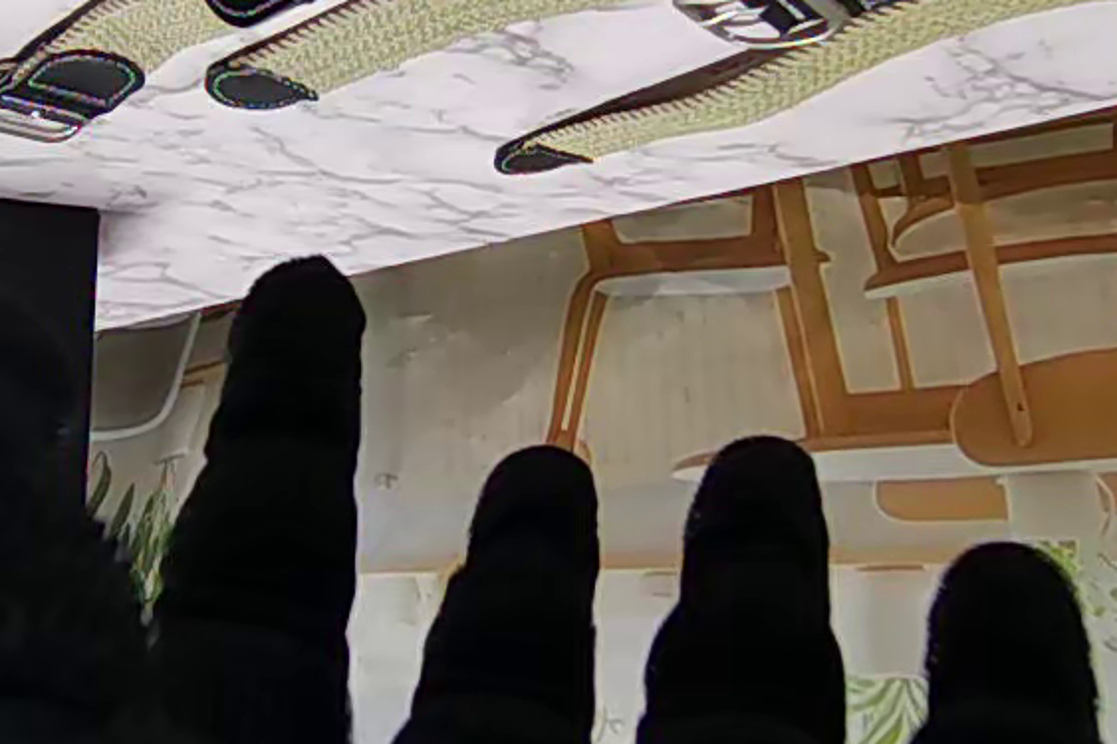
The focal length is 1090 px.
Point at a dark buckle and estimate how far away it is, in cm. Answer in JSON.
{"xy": [729, 8], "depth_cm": 31.8}
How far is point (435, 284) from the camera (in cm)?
78.0
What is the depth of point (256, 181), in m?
0.485
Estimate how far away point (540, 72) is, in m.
0.374
